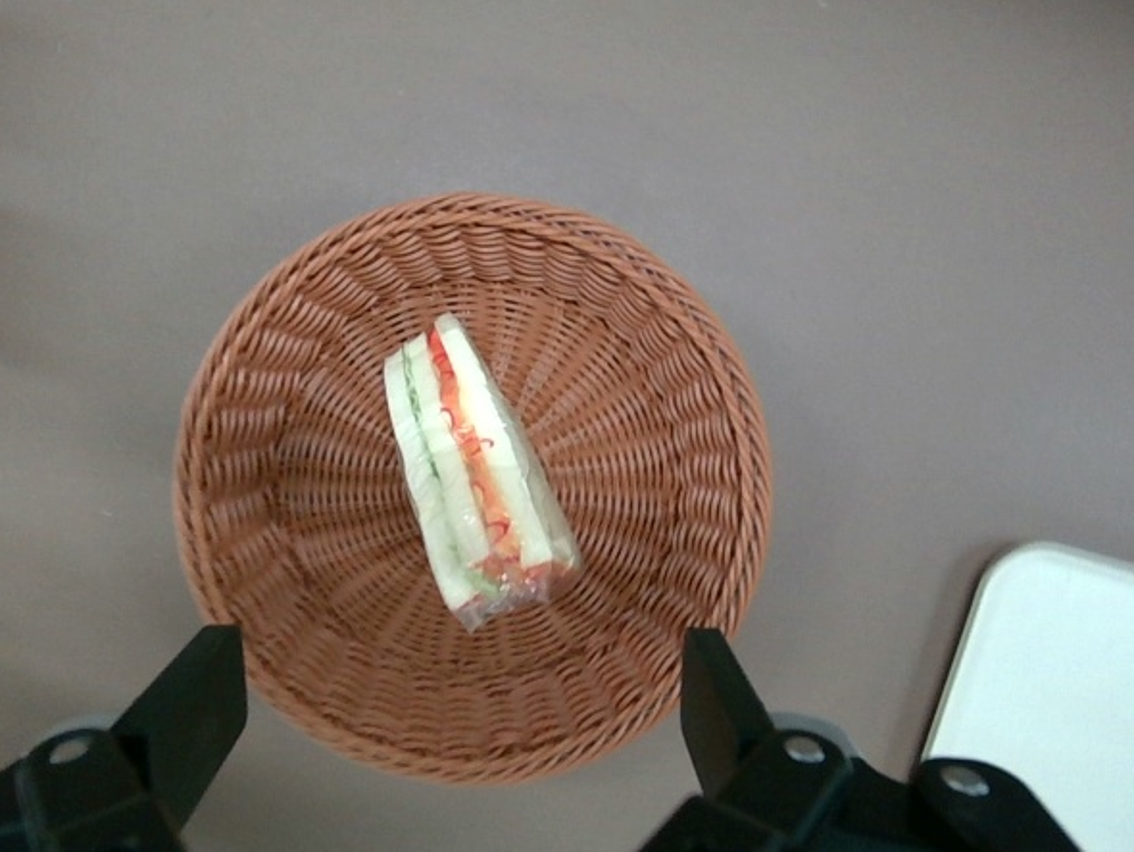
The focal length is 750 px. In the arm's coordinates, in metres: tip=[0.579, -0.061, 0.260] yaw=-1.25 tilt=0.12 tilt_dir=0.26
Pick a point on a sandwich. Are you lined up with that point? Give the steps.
Sandwich: at (475, 477)
Spot straight below the gripper: (490, 514)
Error right in the image ≈ -0.006 m
Error up in the image ≈ 0.013 m
Image right, in the arm's axes = (cos(yaw), sin(yaw)) = (cos(-1.25), sin(-1.25)) = (0.315, -0.949)
Image up, in the arm's axes = (-sin(yaw), cos(yaw)) = (0.949, 0.315)
Move = error right · image right + error up · image up = -0.006 · (0.315, -0.949) + 0.013 · (0.949, 0.315) = (0.010, 0.010) m
New position = tip + move = (0.579, -0.061) + (0.010, 0.010) = (0.589, -0.051) m
Distance to move = √(0.010² + 0.010²) = 0.014 m
Lined up (within 0.02 m)? 0.014 < 0.02, so yes
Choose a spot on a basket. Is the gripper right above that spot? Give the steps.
Basket: at (291, 508)
Spot straight below the gripper: (490, 514)
Error right in the image ≈ -0.113 m
Error up in the image ≈ -0.017 m
Image right, in the arm's axes = (cos(yaw), sin(yaw)) = (cos(-1.25), sin(-1.25)) = (0.315, -0.949)
Image up, in the arm's axes = (-sin(yaw), cos(yaw)) = (0.949, 0.315)
Move = error right · image right + error up · image up = -0.113 · (0.315, -0.949) + (-0.017) · (0.949, 0.315) = (-0.052, 0.102) m
New position = tip + move = (0.579, -0.061) + (-0.052, 0.102) = (0.527, 0.041) m
Distance to move = √((-0.052)² + 0.102²) = 0.114 m
Lined up (within 0.02 m)? 0.114 ≥ 0.02, so no
